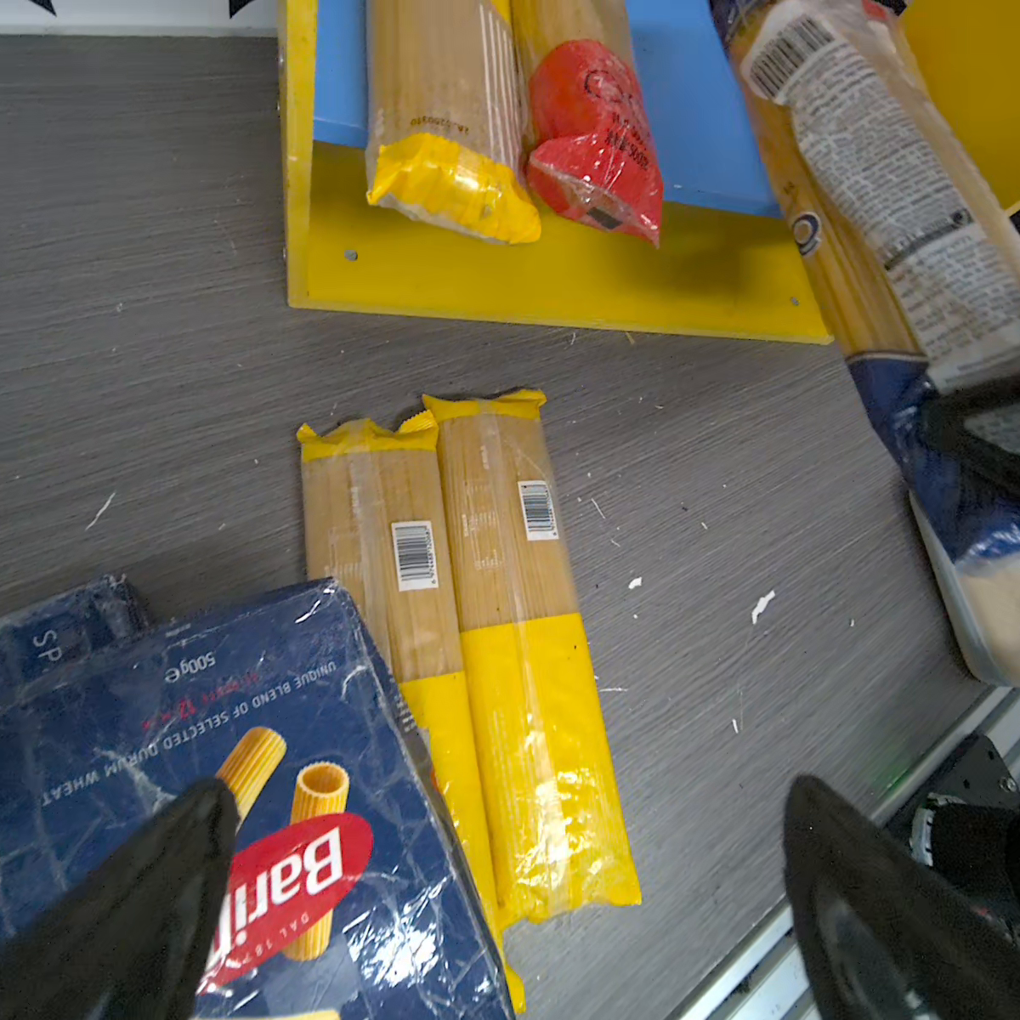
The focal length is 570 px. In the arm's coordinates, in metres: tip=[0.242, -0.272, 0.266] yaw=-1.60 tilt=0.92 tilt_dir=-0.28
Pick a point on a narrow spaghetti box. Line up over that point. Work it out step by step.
Narrow spaghetti box: pixel (43, 636)
Going straight down, the gripper lands at: (365, 780)
Gap right in the image ≈ -0.147 m
Gap up in the image ≈ 0.058 m
Image right, in the arm's axes = (cos(yaw), sin(yaw)) = (cos(-1.60), sin(-1.60)) = (-0.029, -1.000)
Image up, in the arm's axes = (-sin(yaw), cos(yaw)) = (1.000, -0.029)
Move = gap right × image right + gap up × image up = -0.147 × (-0.029, -1.000) + 0.058 × (1.000, -0.029) = (0.062, 0.145) m
Goal = tip + move = (0.242, -0.272) + (0.062, 0.145) = (0.304, -0.127) m
Distance to move = √(0.062² + 0.145²) = 0.158 m
Already lined up (within 0.02 m)? 0.158 ≥ 0.02, so no
